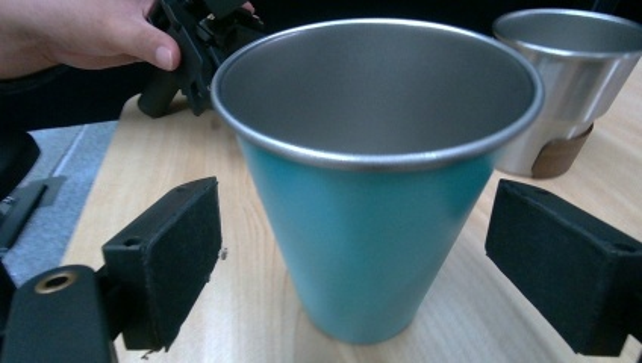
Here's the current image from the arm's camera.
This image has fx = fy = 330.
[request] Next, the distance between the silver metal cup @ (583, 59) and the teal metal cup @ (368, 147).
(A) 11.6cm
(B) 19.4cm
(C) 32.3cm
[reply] (A)
